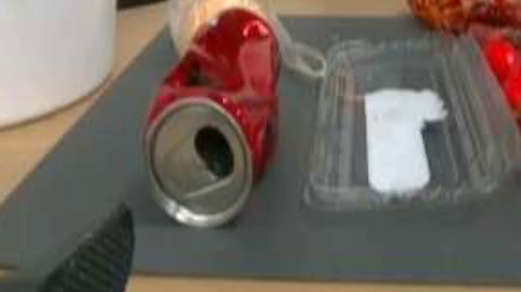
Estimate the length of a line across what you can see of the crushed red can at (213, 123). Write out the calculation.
Real size ≈ 13.5 cm
Edges: (173, 218), (259, 16)
Apparent size = √((259 − 173)² + (218 − 16)²) = 220 px
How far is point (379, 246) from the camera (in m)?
0.287
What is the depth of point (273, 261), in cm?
27.9
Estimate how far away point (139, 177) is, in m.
0.347
